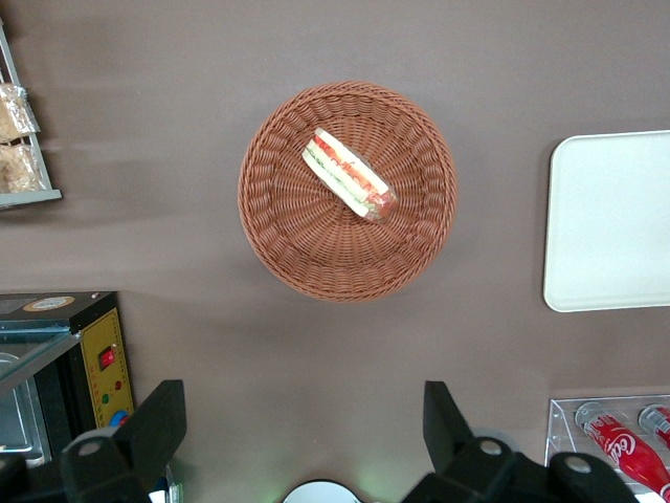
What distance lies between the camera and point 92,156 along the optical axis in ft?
1.91

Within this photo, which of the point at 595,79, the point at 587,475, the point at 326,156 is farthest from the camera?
the point at 595,79

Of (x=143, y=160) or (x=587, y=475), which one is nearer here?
(x=587, y=475)

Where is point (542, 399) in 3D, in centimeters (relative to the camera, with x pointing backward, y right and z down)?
(-67.5, 34.3, 23.9)

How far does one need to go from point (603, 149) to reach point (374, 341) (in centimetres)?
44.0

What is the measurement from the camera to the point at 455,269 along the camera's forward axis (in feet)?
2.04

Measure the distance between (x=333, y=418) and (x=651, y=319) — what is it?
53.8cm

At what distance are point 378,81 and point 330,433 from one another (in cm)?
56.2

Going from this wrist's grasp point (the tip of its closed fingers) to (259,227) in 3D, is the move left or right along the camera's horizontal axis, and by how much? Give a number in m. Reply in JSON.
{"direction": "left", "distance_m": 0.098}

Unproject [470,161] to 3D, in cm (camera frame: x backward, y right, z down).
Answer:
(-58.6, 19.2, -13.8)

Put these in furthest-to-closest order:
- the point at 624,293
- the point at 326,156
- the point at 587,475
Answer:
the point at 624,293, the point at 326,156, the point at 587,475

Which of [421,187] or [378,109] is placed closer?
[378,109]

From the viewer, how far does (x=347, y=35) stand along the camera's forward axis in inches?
21.57

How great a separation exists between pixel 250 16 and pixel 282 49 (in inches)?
2.30

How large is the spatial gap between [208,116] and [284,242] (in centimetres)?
20.6

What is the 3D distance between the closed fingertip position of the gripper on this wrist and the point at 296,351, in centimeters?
50.4

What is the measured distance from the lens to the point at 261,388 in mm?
670

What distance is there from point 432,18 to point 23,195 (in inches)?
23.40

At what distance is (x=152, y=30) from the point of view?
0.55 metres

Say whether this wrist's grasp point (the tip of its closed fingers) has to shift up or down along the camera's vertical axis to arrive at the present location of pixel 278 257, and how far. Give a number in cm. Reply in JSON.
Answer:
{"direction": "up", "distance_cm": 5.2}

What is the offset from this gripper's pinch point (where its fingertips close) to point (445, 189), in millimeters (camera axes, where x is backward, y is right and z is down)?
(-378, 156, -143)

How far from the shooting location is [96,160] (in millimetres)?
585

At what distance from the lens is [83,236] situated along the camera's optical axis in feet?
2.00

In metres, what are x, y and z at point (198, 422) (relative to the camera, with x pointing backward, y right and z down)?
(-0.684, -0.236, 0.281)

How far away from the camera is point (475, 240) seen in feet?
2.01

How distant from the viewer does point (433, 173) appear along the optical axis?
0.55 meters

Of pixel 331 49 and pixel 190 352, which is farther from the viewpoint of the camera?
pixel 190 352
